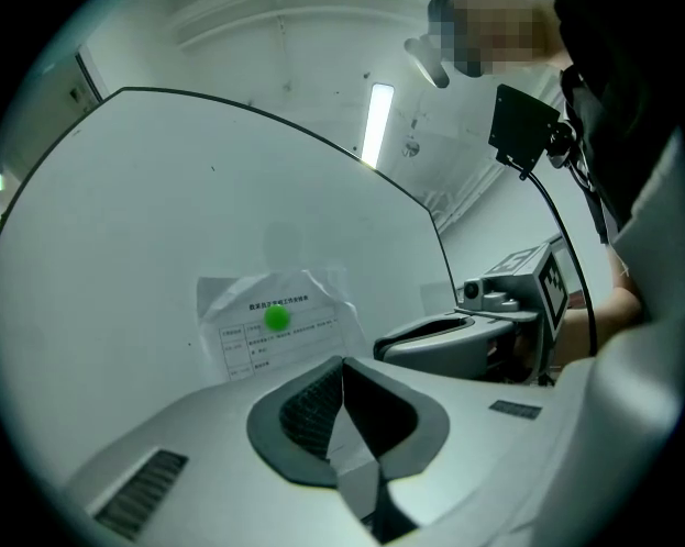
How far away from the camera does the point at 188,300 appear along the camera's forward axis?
0.138 metres

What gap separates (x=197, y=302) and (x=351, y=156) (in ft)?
1.725

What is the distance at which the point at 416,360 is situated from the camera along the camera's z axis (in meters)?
0.091

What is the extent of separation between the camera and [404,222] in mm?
488

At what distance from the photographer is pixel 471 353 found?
0.085 meters

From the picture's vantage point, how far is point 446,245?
3.183 m

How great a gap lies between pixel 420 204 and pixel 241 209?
0.693 meters

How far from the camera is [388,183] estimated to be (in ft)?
1.738

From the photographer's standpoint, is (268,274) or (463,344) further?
(268,274)

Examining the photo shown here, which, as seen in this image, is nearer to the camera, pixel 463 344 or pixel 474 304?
pixel 463 344

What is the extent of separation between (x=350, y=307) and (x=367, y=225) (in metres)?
0.201

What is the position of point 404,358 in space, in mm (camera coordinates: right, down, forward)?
(39, 53, 94)

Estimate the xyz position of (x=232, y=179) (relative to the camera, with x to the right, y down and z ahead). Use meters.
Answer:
(-0.171, -0.147, 0.210)

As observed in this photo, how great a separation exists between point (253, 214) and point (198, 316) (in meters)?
0.154

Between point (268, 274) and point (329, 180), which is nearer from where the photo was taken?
point (268, 274)

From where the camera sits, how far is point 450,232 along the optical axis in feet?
10.087

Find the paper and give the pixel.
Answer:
[280, 325]

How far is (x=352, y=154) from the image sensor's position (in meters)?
0.455
